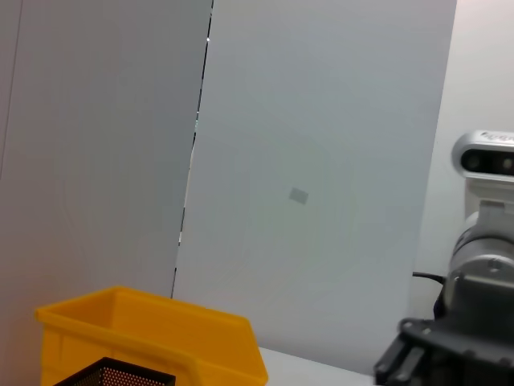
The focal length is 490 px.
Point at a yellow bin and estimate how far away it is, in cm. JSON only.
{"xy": [204, 346], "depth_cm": 57.4}
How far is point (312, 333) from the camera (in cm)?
82.9
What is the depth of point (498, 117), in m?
2.068
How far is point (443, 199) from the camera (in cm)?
242.1
